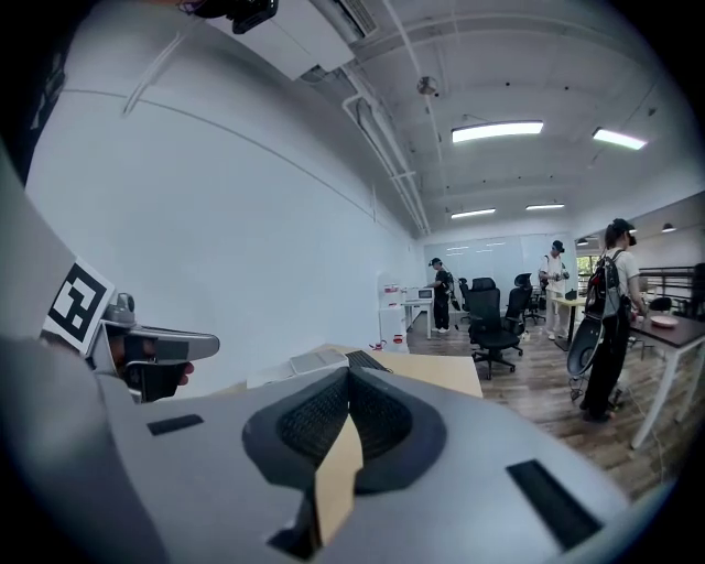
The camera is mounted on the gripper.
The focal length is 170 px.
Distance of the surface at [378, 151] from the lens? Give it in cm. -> Approx. 161.1cm
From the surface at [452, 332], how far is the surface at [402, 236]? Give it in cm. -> Approx. 237.8cm
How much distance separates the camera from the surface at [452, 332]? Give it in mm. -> Approx. 3126mm
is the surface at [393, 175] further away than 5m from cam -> No
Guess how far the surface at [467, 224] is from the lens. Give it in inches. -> Approx. 168.7in
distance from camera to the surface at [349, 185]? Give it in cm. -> Approx. 174.4cm
